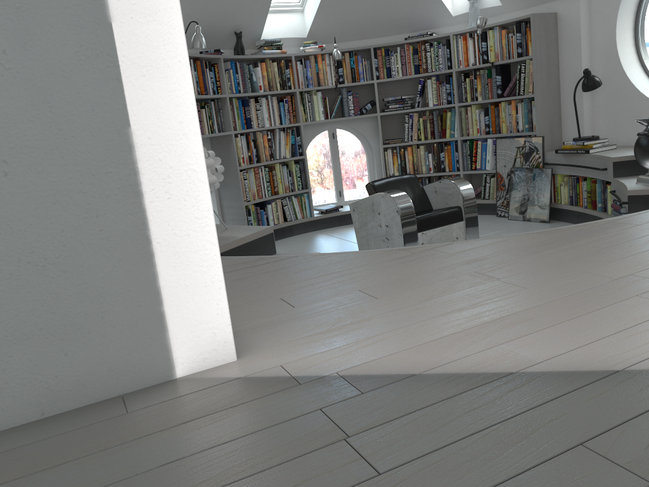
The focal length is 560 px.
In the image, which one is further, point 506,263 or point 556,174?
point 556,174

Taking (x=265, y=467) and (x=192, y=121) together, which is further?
(x=192, y=121)

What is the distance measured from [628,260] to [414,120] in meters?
4.87

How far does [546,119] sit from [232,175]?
3301 mm

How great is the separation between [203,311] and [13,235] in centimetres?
47

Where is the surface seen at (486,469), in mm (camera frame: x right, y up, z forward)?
(267, -401, 927)

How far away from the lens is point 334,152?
711cm

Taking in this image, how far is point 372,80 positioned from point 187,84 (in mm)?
5449

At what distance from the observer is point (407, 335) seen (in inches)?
59.6

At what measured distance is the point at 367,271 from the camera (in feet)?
7.16

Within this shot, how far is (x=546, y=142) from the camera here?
5773 mm

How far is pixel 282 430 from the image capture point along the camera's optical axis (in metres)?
1.12

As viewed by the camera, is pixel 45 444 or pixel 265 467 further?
pixel 45 444

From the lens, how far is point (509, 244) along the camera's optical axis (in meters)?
2.32

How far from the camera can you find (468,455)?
3.18 ft

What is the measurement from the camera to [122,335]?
136 centimetres

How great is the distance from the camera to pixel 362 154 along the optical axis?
34.0m

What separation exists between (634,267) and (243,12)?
4.97 m

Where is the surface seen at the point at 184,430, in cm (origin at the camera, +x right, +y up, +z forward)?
(-29, -42, 117)

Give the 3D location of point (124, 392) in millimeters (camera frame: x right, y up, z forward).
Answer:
(-489, -406, 1373)

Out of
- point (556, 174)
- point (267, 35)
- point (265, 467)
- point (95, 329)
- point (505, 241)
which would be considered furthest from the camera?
point (267, 35)

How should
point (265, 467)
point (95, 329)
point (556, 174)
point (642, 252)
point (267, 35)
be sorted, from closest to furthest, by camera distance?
point (265, 467) → point (95, 329) → point (642, 252) → point (556, 174) → point (267, 35)

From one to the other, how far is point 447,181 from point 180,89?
3.73 meters
